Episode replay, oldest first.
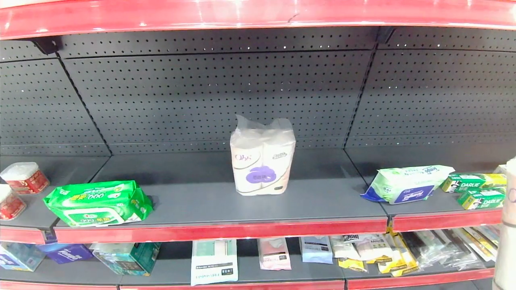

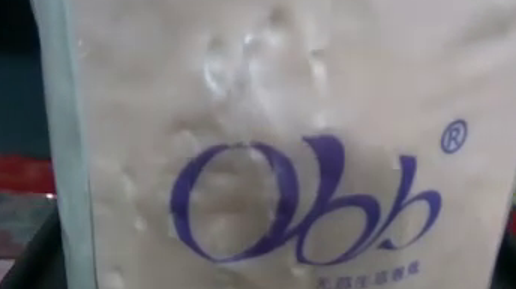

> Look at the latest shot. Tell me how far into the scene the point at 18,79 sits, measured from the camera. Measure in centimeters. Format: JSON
{"value_cm": 50.1}
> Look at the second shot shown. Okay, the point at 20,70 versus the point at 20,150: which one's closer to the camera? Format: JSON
{"value": "point at 20,150"}
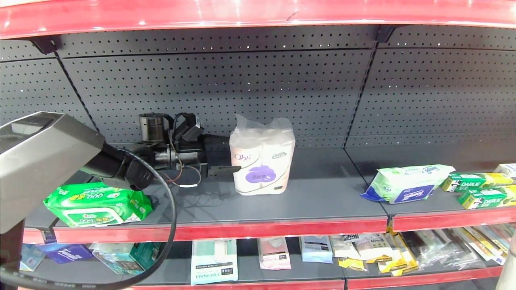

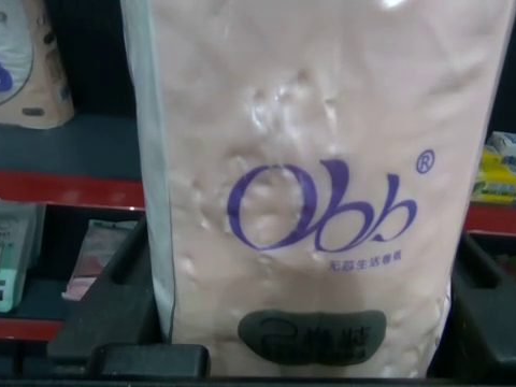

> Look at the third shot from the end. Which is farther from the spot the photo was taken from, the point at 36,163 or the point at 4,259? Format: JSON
{"value": "point at 4,259"}
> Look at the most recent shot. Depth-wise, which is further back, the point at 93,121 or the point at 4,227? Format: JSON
{"value": "point at 4,227"}
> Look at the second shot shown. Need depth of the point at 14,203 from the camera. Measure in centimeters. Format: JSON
{"value_cm": 83.5}
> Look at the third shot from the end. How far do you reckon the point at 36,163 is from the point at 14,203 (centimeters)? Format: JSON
{"value_cm": 46.7}
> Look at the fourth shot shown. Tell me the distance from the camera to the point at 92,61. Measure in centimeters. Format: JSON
{"value_cm": 51.4}
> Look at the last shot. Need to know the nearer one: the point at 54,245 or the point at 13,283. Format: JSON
{"value": "point at 13,283"}
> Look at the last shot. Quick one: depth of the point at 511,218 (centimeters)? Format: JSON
{"value_cm": 50.6}
